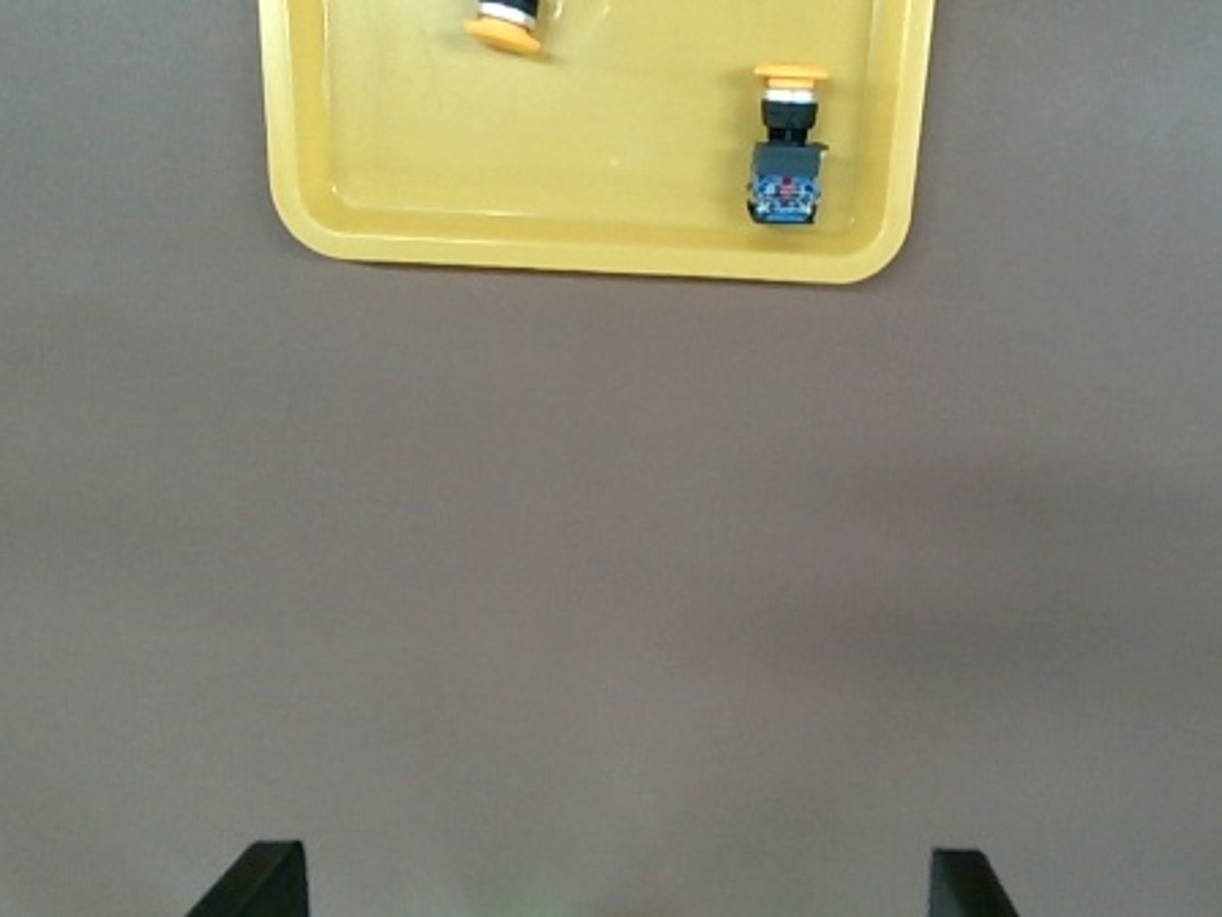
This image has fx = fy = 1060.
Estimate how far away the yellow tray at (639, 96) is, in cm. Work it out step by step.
Actual span ≈ 33.6 cm
Edge pixels: (263, 54), (928, 54)
Span in pixels = 928 - 263 = 665 px
Distance from the camera = focal length · actual span / span in pixels = 1060 · 33.6 / 665 = 53.6 cm
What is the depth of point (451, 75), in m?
0.554
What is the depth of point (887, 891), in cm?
71.5
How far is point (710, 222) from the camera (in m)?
0.583
